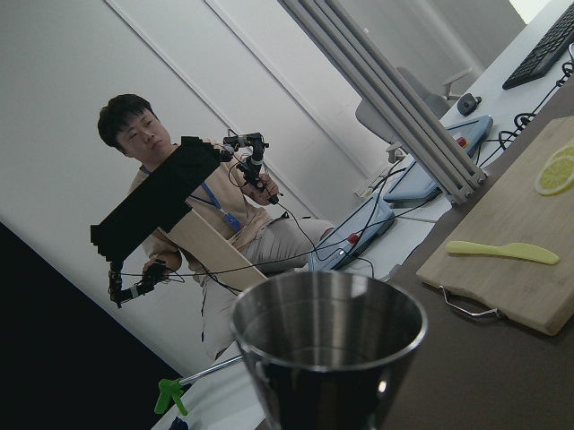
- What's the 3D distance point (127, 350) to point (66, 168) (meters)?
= 1.06
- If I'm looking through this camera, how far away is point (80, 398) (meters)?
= 2.24
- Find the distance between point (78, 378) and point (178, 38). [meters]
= 1.98
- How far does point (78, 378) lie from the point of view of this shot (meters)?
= 2.24
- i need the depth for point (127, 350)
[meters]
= 2.31
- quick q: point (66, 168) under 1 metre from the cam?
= no
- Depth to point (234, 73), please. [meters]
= 2.51
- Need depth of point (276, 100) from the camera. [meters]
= 2.58
